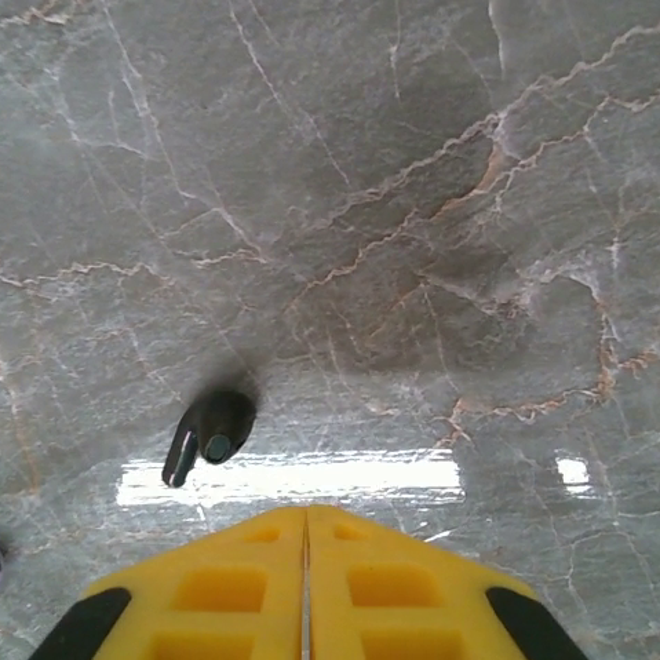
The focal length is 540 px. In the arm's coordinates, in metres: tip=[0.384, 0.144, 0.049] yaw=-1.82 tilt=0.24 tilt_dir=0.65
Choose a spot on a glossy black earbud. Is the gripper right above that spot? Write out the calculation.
Glossy black earbud: pixel (214, 427)
Going straight down, the gripper lands at: (332, 440)
Error right in the picture ≈ -0.024 m
Error up in the picture ≈ 0.006 m
Picture right, in the arm's axes = (cos(yaw), sin(yaw)) = (cos(-1.82), sin(-1.82)) = (-0.247, -0.969)
Picture up, in the arm's axes = (-sin(yaw), cos(yaw)) = (0.969, -0.247)
Move = error right × picture right + error up × picture up = -0.024 × (-0.247, -0.969) + 0.006 × (0.969, -0.247) = (0.012, 0.022) m
Goal = tip + move = (0.384, 0.144) + (0.012, 0.022) = (0.396, 0.166) m
Length of the move = √(0.012² + 0.022²) = 0.025 m
Lined up (within 0.02 m)? 0.025 ≥ 0.02, so no
